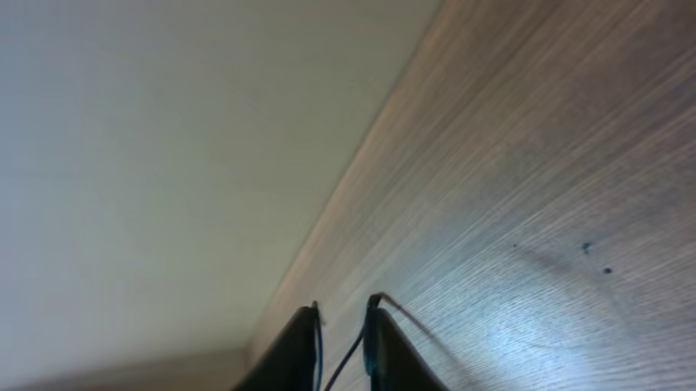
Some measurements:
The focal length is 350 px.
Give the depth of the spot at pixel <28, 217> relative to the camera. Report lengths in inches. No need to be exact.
18 in
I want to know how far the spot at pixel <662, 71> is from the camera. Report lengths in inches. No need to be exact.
8 in
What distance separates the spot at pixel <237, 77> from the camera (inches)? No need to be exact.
15 in
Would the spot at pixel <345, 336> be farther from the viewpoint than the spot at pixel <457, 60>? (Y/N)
Y
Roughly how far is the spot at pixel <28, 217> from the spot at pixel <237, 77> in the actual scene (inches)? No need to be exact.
14 in
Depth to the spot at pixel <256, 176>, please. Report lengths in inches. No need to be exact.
21 in
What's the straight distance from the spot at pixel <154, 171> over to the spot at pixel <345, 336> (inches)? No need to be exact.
14 in
